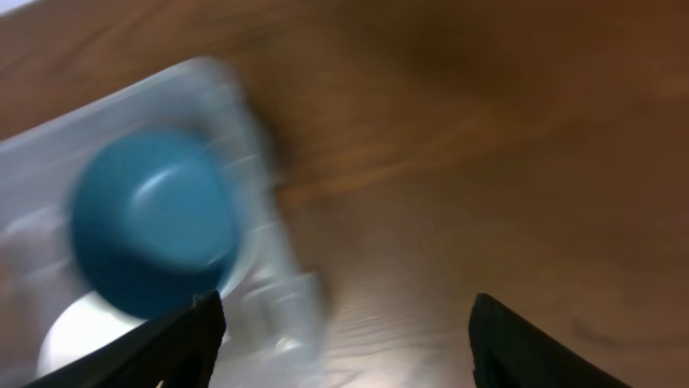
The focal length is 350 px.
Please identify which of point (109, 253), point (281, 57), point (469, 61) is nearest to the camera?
point (109, 253)

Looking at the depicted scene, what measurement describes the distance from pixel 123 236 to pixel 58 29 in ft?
1.01

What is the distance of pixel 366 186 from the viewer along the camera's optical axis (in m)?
0.37

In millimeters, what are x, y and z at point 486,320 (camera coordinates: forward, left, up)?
(83, -35, -31)

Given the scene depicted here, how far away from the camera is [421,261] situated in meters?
0.36

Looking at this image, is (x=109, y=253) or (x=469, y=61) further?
(x=469, y=61)

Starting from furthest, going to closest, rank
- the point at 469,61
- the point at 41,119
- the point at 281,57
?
the point at 41,119
the point at 281,57
the point at 469,61

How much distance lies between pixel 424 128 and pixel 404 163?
4.1 centimetres

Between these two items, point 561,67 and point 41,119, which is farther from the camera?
point 41,119

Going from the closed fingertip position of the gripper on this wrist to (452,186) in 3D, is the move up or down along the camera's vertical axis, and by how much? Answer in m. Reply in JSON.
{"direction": "up", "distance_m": 0.041}

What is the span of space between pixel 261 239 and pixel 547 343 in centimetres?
34.3

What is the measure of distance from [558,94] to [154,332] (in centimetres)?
39.2

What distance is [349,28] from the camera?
38.1cm

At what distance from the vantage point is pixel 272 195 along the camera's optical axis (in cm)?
38.4

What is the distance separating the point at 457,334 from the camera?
34.6cm

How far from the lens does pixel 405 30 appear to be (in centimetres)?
37.1

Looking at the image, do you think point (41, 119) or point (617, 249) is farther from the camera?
point (41, 119)

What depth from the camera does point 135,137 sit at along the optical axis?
11.72 inches

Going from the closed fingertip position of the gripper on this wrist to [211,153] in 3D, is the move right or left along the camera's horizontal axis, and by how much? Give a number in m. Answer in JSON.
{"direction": "left", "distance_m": 0.120}

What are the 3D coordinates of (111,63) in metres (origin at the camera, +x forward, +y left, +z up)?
(0.426, 0.283, 0.160)

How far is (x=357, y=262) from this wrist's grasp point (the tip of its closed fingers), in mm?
274

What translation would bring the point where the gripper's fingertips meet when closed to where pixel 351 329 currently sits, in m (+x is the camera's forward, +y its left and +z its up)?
(0.268, -0.011, -0.107)

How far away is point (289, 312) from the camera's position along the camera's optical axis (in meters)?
0.37

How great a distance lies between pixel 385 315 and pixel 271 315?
0.401 ft

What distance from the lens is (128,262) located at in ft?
1.10

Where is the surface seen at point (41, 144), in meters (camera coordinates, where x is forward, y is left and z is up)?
(0.436, 0.378, 0.060)

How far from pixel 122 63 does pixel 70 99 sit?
0.08 metres
